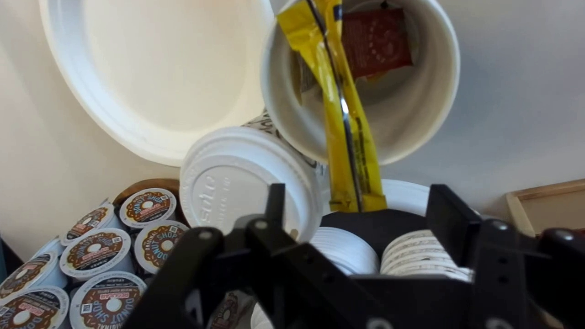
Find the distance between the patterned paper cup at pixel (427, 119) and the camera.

I'd say 15.8 cm.

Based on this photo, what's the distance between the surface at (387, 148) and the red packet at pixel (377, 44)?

I get 7.1 cm.

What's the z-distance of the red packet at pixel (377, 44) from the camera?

Around 19.9 cm.

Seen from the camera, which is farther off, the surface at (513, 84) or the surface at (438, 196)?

It's the surface at (513, 84).

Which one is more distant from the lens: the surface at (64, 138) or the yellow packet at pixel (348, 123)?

The surface at (64, 138) is farther.

